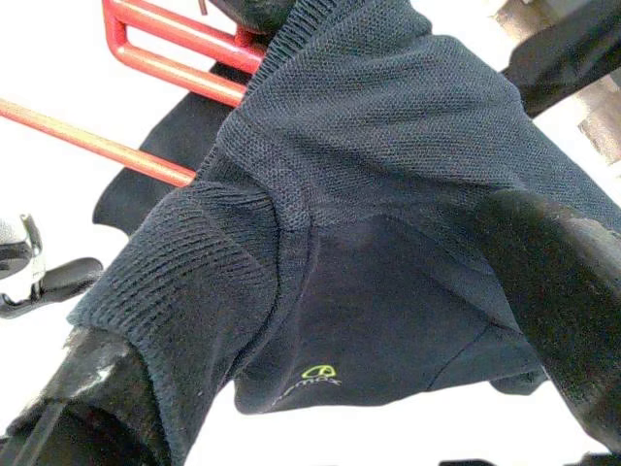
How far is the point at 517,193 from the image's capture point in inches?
3.25

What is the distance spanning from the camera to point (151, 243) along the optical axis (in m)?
0.063

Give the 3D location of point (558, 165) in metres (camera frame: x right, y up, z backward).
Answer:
(0.069, 0.017, -0.108)

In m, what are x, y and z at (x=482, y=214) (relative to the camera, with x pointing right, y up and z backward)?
(0.041, 0.003, -0.094)

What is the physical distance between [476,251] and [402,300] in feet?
0.127

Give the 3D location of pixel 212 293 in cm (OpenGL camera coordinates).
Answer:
(-1.7, -1.1, -6.7)

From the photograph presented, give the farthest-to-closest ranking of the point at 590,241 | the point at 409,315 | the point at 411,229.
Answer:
the point at 409,315 → the point at 411,229 → the point at 590,241

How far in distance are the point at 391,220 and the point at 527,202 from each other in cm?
3.5

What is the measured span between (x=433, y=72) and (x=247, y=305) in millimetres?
70

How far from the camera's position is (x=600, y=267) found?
6.1cm

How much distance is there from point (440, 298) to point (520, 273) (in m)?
0.046

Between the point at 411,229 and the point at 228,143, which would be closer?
the point at 228,143

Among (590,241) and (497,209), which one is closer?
(590,241)

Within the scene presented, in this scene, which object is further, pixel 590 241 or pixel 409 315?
pixel 409 315

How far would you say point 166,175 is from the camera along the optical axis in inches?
5.57

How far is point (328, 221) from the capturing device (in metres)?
0.099

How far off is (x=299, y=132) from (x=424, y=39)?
0.042 metres

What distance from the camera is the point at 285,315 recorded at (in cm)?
9.7

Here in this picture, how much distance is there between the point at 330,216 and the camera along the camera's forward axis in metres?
0.098

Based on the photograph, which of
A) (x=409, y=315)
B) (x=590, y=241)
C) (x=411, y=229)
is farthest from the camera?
(x=409, y=315)

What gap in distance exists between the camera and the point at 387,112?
9.0 cm

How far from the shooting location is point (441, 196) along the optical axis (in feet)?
0.324
